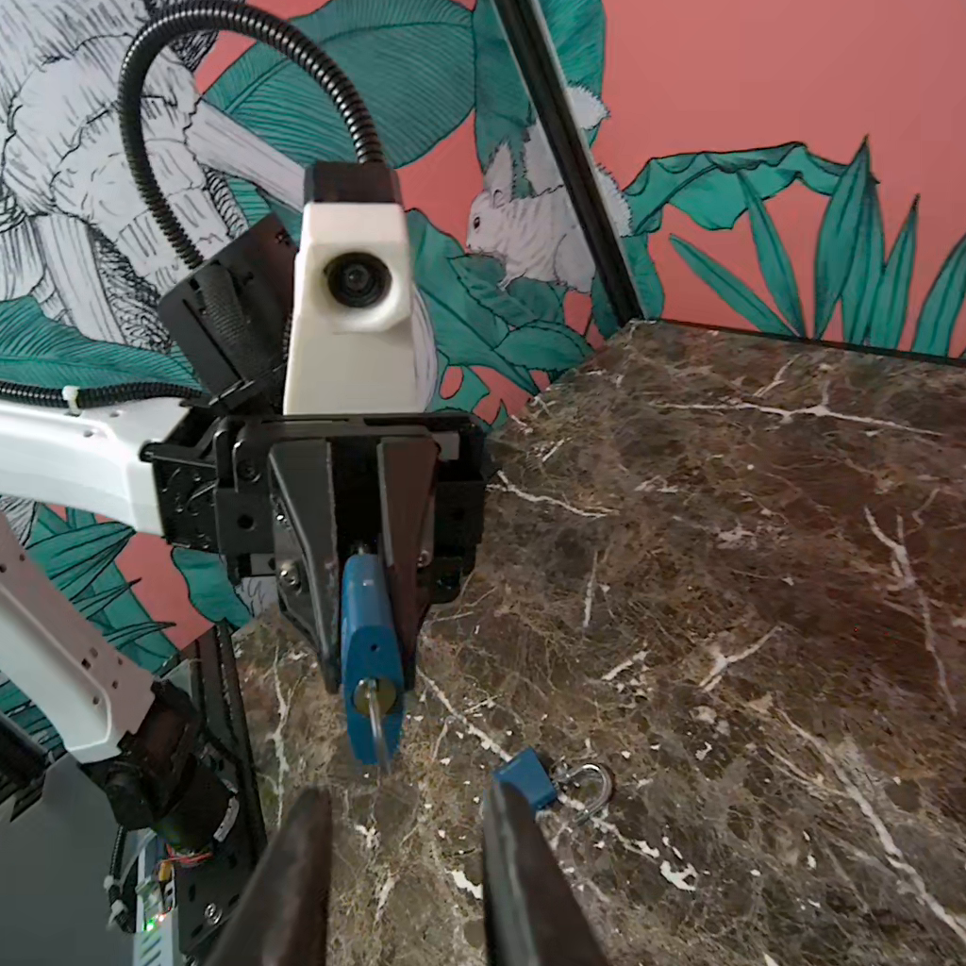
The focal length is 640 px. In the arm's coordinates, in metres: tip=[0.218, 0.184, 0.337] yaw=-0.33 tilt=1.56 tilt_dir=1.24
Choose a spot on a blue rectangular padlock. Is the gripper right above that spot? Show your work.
Blue rectangular padlock: pixel (362, 621)
Where the gripper would land: below the image
Error right in the image ≈ -0.014 m
Error up in the image ≈ 0.059 m
Image right, in the arm's axes = (cos(yaw), sin(yaw)) = (cos(-0.33), sin(-0.33)) = (0.946, -0.324)
Image up, in the arm's axes = (-sin(yaw), cos(yaw)) = (0.324, 0.946)
Move = error right × image right + error up × image up = -0.014 × (0.946, -0.324) + 0.059 × (0.324, 0.946) = (0.006, 0.060) m
Target = tip + move = (0.218, 0.184) + (0.006, 0.060) = (0.224, 0.244) m
Distance to move = √(0.006² + 0.060²) = 0.060 m
Lined up (within 0.02 m)? 0.060 ≥ 0.02, so no
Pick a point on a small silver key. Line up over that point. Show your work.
Small silver key: pixel (372, 720)
Where the gripper would land: below the image
Error right in the image ≈ -0.021 m
Error up in the image ≈ 0.048 m
Image right, in the arm's axes = (cos(yaw), sin(yaw)) = (cos(-0.33), sin(-0.33)) = (0.946, -0.324)
Image up, in the arm's axes = (-sin(yaw), cos(yaw)) = (0.324, 0.946)
Move = error right × image right + error up × image up = -0.021 × (0.946, -0.324) + 0.048 × (0.324, 0.946) = (-0.004, 0.052) m
Target = tip + move = (0.218, 0.184) + (-0.004, 0.052) = (0.214, 0.236) m
Distance to move = √((-0.004)² + 0.052²) = 0.052 m
Lined up before moving (within 0.02 m)? 0.052 ≥ 0.02, so no
